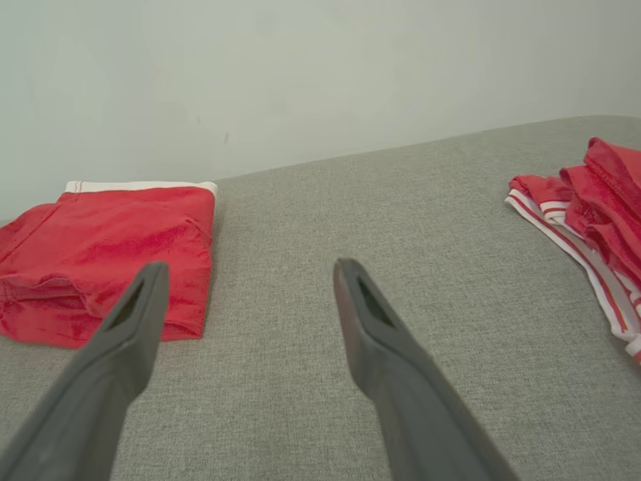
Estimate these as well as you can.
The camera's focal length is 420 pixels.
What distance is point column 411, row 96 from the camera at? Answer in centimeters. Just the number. 61.4
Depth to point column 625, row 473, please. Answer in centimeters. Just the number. 17.2
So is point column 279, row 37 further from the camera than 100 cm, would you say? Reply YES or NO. NO
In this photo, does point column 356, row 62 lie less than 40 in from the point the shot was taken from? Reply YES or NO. YES
